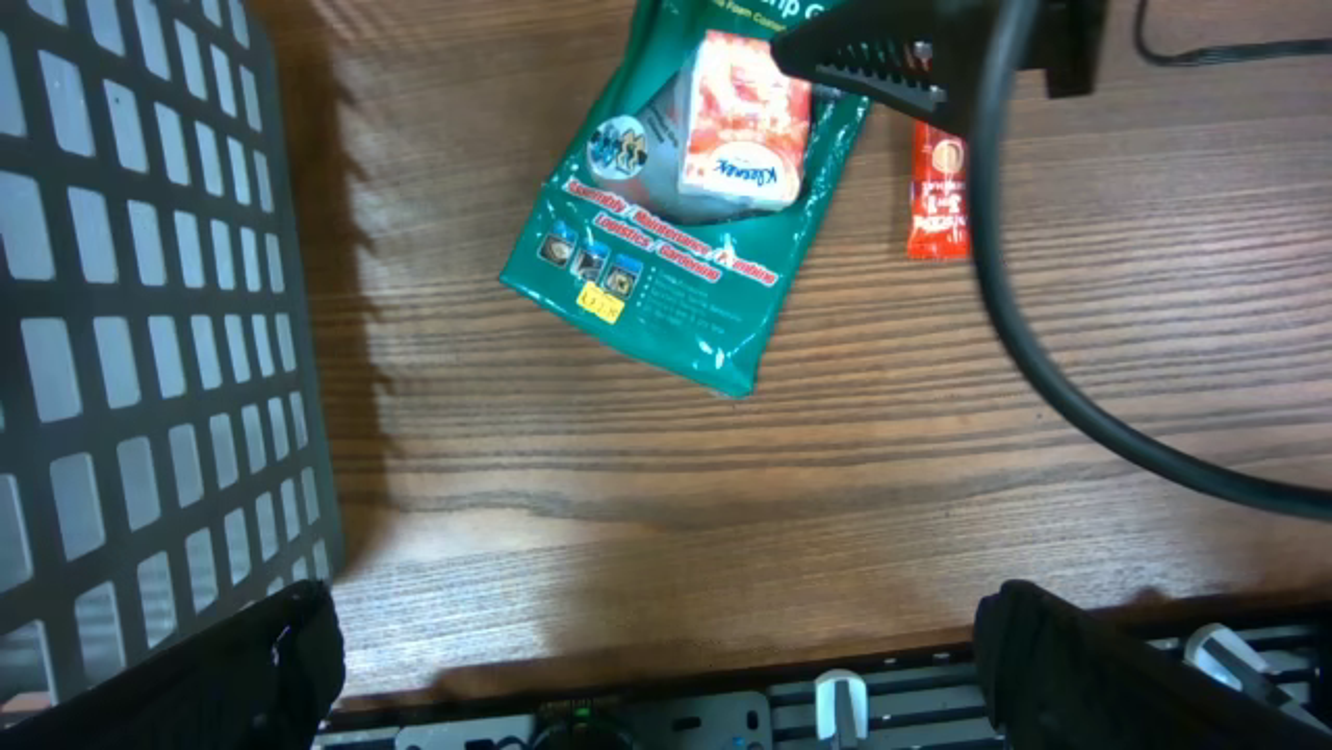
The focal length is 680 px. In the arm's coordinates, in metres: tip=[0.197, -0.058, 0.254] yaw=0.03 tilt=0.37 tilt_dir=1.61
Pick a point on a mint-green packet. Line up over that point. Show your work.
Mint-green packet: at (662, 271)
Spot straight below the gripper: (667, 397)
Gap right in the image ≈ -0.003 m
Gap up in the image ≈ 0.065 m
Image right, in the arm's axes = (cos(yaw), sin(yaw)) = (cos(0.03), sin(0.03)) = (1.000, 0.030)
Image up, in the arm's axes = (-sin(yaw), cos(yaw)) = (-0.030, 1.000)
Move = gap right × image right + gap up × image up = -0.003 × (1.000, 0.030) + 0.065 × (-0.030, 1.000) = (-0.005, 0.065) m
Goal = tip + move = (0.197, -0.058) + (-0.005, 0.065) = (0.192, 0.007) m
Length of the move = √((-0.005)² + 0.065²) = 0.065 m
Lined up before the move (within 0.02 m)? 0.065 ≥ 0.02, so no
